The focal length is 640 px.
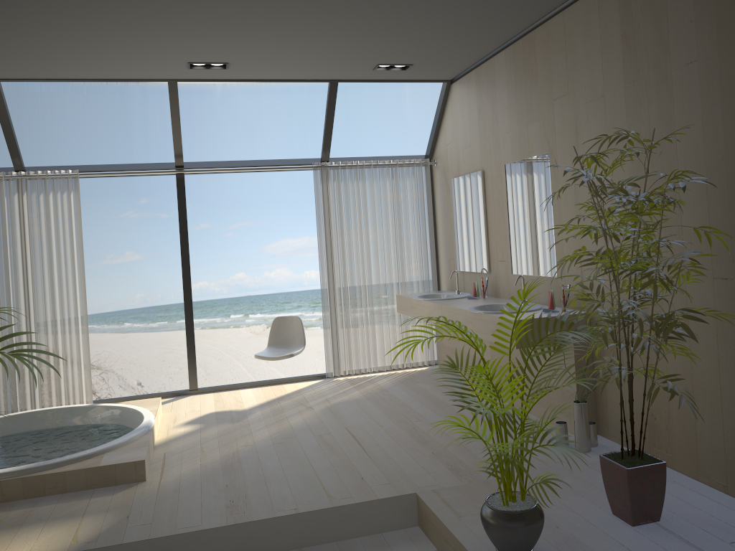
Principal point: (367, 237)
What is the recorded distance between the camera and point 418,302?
5.57 m

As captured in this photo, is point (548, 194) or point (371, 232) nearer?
point (548, 194)

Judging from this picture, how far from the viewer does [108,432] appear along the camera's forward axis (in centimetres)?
473

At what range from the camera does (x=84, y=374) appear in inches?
220

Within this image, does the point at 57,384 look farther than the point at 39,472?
Yes

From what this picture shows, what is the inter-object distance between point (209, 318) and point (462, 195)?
1146 centimetres

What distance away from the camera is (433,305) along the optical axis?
5227mm

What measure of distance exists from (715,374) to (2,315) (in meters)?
5.30

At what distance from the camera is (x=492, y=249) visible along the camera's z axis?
208 inches

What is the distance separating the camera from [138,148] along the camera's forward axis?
1544 centimetres

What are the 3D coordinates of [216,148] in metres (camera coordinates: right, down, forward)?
(-3.81, -2.23, 16.03)

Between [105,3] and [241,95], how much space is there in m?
12.9

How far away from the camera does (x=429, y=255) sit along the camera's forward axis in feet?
21.1

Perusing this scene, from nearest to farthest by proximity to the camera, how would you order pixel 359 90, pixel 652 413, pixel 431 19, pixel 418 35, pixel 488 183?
pixel 652 413, pixel 431 19, pixel 418 35, pixel 488 183, pixel 359 90

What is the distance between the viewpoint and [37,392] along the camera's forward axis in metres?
5.48

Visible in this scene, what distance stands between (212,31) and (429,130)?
12589 mm

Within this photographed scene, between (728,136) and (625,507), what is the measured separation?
173cm

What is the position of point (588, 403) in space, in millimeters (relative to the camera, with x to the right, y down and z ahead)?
(1394, 1047, 4000)

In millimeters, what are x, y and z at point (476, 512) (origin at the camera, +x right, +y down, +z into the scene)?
(518, 1303, 3007)

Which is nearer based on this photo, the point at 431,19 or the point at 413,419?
the point at 431,19

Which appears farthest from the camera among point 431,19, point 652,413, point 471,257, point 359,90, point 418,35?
point 359,90

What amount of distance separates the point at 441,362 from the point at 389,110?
36.6 ft

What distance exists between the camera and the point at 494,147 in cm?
514
